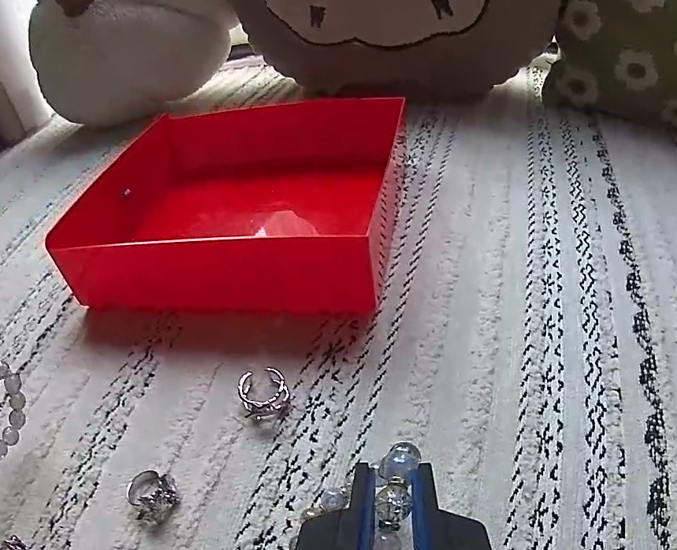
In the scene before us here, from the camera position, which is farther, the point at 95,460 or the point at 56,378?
the point at 56,378

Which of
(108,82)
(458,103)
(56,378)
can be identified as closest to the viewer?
(56,378)

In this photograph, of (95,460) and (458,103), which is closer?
(95,460)

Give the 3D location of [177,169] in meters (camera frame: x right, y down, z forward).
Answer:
(-0.140, -0.095, 0.401)

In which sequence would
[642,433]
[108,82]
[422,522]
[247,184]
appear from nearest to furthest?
[422,522] → [642,433] → [247,184] → [108,82]

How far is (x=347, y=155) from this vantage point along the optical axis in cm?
37.0

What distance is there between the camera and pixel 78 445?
0.214m

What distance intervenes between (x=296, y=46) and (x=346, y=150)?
0.181 m

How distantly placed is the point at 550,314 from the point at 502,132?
0.223m

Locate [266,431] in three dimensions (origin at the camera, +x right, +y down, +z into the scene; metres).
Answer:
(-0.033, 0.069, 0.207)

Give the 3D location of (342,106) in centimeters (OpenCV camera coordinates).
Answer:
(0.1, -12.7, 35.1)

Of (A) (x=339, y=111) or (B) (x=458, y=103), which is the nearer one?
(A) (x=339, y=111)

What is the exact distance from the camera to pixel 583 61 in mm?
402

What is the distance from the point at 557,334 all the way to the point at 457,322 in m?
0.052

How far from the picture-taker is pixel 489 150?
1.231ft

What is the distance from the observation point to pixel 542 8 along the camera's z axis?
15.29 inches

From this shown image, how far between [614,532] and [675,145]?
385 millimetres

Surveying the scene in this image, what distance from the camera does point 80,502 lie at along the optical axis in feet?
0.619

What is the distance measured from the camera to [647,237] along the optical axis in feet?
0.894

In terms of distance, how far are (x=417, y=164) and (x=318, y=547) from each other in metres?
0.326

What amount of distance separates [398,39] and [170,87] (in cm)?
27.9

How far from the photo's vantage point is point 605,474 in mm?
164

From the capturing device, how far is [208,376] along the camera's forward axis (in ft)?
0.776
